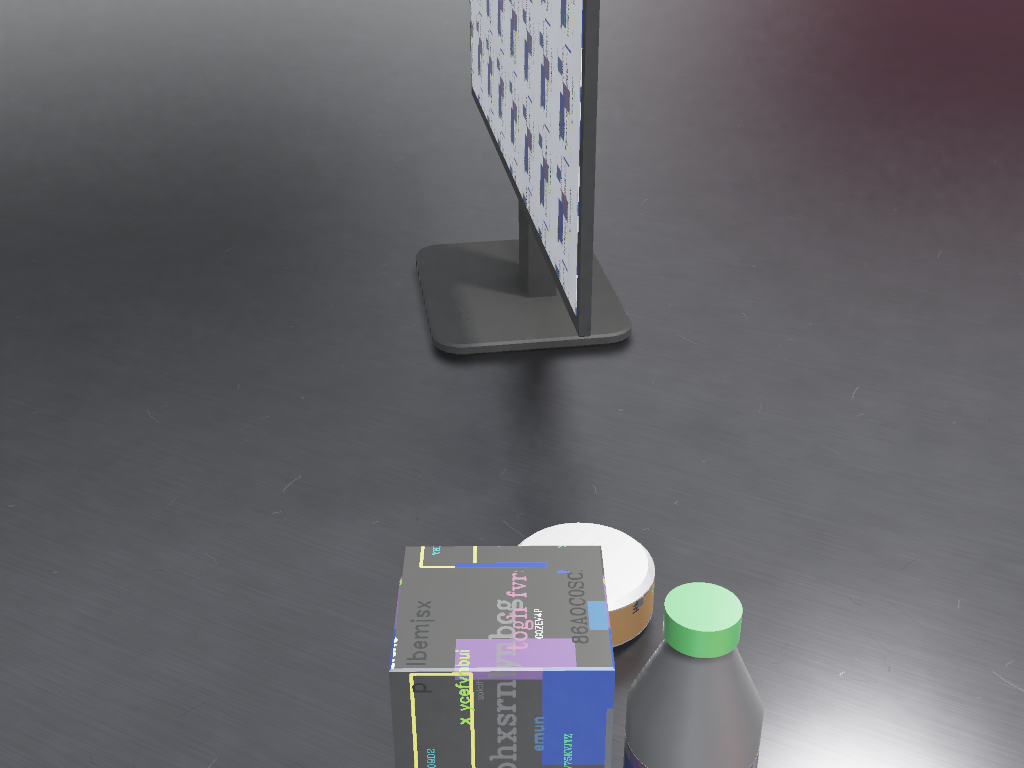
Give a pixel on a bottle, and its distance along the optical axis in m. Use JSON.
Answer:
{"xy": [695, 689], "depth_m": 0.483}

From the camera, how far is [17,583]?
2.511 feet

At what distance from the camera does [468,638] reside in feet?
1.36

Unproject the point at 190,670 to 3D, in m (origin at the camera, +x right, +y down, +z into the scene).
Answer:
(-0.179, 0.160, 0.696)

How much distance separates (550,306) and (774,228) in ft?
1.02

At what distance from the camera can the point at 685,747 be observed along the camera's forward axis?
48.5 cm

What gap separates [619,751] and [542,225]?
42.6 cm

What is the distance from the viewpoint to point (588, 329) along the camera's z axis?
82.5 cm

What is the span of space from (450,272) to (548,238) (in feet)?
0.83

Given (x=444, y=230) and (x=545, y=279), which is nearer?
(x=545, y=279)

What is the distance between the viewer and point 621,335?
1043 millimetres

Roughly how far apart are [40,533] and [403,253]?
0.51 m

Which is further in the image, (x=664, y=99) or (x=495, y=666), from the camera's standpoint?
(x=664, y=99)

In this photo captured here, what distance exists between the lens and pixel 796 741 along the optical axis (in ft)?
2.12

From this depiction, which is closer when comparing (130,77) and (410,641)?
(410,641)

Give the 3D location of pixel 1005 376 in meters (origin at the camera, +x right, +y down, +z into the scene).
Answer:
(0.391, -0.006, 0.991)

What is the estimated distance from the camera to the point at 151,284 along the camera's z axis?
1.16 meters

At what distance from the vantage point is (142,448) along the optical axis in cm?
90.2
